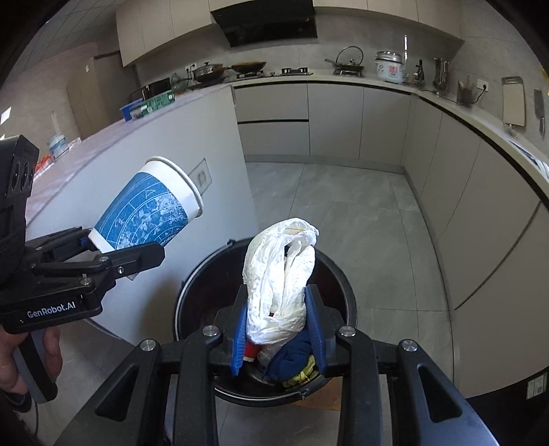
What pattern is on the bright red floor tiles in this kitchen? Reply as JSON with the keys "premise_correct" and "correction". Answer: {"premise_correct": false, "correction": "The floor tiles are grey, not bright red."}
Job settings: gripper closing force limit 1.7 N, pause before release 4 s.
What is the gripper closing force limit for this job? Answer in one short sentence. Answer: The gripper closing force limit is 1.7 N.
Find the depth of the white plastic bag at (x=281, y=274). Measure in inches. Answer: 4.8 inches
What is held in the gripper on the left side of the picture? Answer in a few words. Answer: A blue and white paper cup
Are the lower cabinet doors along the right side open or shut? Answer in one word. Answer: Shut
